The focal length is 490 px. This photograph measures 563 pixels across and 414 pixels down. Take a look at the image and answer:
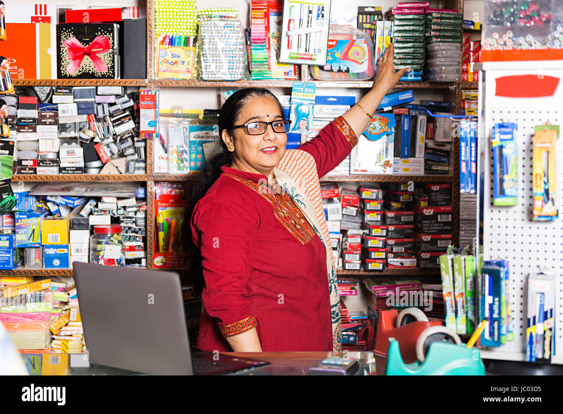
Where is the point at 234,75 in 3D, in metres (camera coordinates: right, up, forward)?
(-0.28, 0.78, 2.93)

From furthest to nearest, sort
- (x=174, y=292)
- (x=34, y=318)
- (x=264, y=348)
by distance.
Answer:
(x=34, y=318)
(x=264, y=348)
(x=174, y=292)

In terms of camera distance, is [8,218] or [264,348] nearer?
[264,348]

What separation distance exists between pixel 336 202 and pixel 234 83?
958 millimetres

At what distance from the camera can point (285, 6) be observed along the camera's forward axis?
2.89 m

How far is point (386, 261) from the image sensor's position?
10.2ft

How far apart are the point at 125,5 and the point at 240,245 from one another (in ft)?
7.54

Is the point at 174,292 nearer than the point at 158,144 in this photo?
Yes

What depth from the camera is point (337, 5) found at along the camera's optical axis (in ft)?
10.6

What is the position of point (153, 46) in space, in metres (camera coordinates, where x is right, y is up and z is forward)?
(-0.77, 0.96, 2.95)

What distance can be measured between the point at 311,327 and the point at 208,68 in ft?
5.80

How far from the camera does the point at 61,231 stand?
300cm

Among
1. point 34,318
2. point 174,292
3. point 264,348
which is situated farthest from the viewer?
point 34,318

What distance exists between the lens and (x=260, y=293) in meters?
1.77

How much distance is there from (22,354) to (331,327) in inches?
42.9

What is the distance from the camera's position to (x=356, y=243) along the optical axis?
310 centimetres

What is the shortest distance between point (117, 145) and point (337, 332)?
180cm

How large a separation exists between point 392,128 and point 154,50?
5.01ft

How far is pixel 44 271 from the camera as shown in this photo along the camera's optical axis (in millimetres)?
2986

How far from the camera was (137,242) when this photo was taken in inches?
120

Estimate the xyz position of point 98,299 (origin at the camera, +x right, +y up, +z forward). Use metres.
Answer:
(-0.49, -0.24, 1.31)

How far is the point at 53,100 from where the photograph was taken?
300 cm
